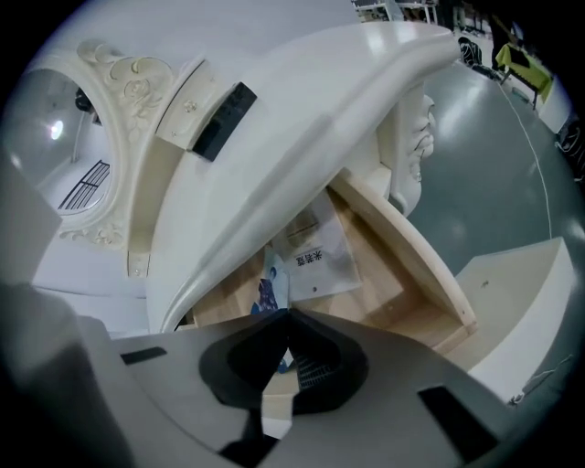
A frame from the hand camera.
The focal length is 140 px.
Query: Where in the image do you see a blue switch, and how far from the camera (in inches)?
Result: I'd need a view that shows the blue switch, and this one doesn't.
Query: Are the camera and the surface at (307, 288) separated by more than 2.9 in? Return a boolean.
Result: true
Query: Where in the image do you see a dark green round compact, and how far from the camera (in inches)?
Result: The camera can't see the dark green round compact from here.
